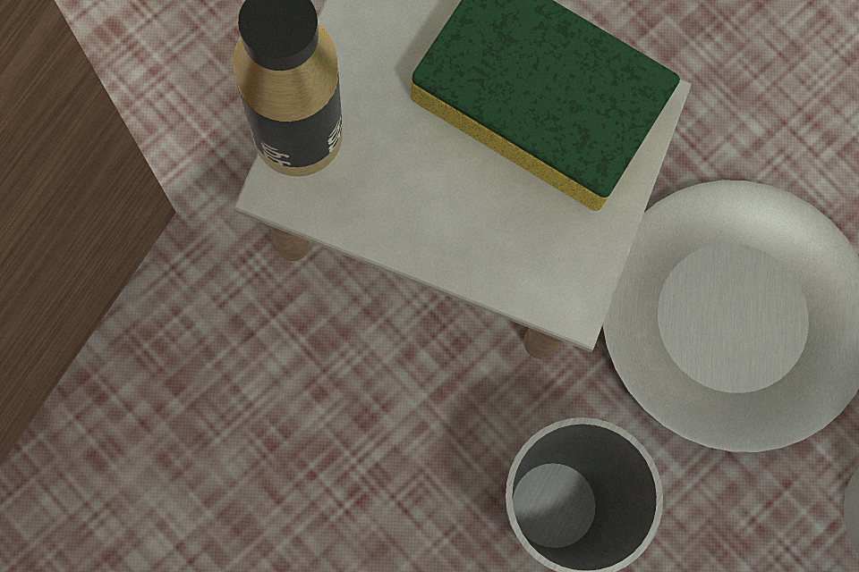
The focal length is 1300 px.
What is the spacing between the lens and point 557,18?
24.02 inches

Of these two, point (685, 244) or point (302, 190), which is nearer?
point (302, 190)

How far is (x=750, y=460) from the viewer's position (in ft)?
2.302

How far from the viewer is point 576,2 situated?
2.467ft

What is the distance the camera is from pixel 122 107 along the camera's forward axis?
72.7 centimetres

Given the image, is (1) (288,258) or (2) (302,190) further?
(1) (288,258)

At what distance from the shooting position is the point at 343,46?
0.635m

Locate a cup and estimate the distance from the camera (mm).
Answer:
[583,496], 690 mm

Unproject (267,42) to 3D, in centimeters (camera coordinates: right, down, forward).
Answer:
(-6.1, -9.2, 49.2)

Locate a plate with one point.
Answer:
(737, 316)

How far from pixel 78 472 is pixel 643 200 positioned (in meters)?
0.326

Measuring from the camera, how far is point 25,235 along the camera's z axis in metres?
0.535

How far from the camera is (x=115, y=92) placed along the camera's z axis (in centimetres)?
72.9

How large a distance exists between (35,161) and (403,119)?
19.1 cm

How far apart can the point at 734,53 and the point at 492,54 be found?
8.17 inches

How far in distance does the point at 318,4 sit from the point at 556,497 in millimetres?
309

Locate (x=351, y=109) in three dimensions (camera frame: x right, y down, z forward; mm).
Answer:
(-38, -85, 629)

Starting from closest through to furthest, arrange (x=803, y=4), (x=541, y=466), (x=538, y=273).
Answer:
(x=538, y=273), (x=541, y=466), (x=803, y=4)

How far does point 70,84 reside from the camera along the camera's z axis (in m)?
0.492
